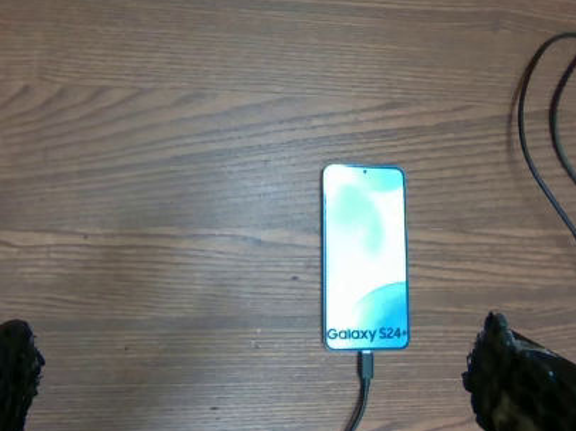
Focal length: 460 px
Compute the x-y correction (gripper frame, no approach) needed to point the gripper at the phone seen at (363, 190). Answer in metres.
Move the gripper 0.090 metres right and 0.112 metres down.
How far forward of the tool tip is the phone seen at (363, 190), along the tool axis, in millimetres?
295 millimetres from the fingertips.
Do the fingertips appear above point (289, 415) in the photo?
Yes.
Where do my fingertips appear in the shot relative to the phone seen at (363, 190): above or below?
The fingertips appear below the phone seen at (363, 190) in the shot.
